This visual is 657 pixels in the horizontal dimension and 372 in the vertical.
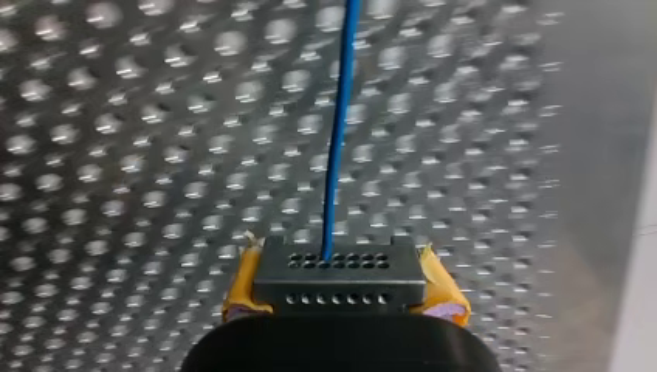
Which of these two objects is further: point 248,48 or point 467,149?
point 467,149

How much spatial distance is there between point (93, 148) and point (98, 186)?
20 millimetres

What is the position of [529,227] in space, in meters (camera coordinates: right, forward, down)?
(0.102, 0.242, 0.014)

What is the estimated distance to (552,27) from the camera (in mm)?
183

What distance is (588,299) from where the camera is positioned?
278mm

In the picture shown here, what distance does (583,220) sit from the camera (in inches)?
9.51

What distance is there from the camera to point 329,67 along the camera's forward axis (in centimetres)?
18.6

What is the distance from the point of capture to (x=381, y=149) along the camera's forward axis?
20.9 cm

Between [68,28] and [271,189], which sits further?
[271,189]

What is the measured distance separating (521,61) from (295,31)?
0.302 feet

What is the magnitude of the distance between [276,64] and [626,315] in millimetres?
263

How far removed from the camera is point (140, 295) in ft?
0.83

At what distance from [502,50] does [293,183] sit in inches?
4.13

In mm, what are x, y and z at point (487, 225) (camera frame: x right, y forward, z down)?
(80, 239, 14)

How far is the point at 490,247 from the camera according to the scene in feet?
0.81

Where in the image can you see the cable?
[333,155]

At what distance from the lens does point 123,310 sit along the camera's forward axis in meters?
0.26

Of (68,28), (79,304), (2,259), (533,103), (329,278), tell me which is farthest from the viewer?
(79,304)
